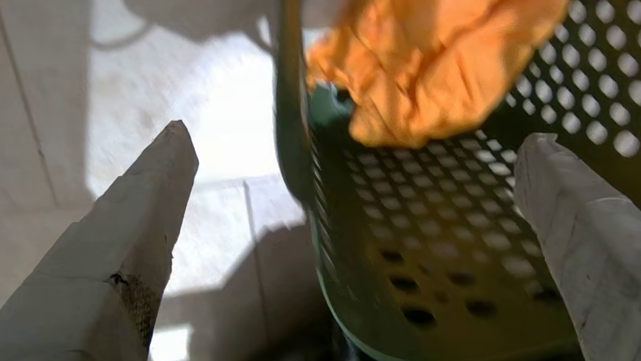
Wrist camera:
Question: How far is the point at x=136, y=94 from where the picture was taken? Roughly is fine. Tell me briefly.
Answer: 47cm.

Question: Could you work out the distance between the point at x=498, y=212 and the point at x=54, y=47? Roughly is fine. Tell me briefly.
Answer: Around 43cm.

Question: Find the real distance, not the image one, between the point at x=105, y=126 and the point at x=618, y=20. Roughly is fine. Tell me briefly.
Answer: I get 46cm.

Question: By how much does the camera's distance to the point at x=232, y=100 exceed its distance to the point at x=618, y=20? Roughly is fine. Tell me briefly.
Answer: About 17cm.

